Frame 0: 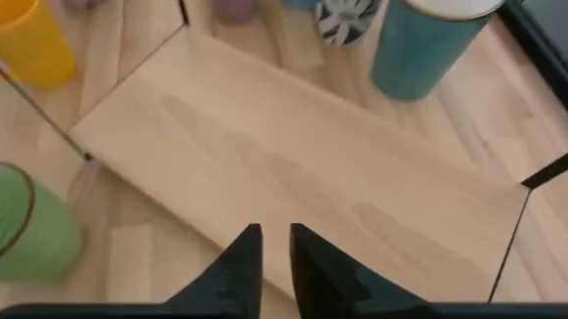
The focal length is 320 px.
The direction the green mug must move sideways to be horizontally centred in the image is right.
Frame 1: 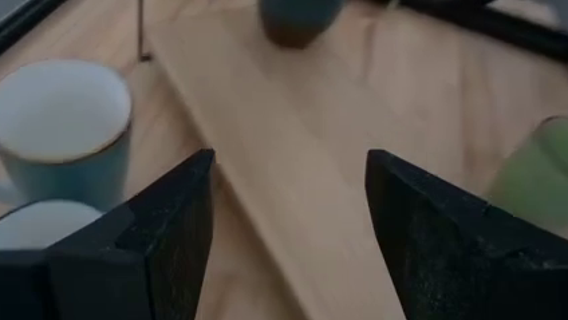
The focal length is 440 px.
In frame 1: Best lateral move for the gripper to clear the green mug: left.
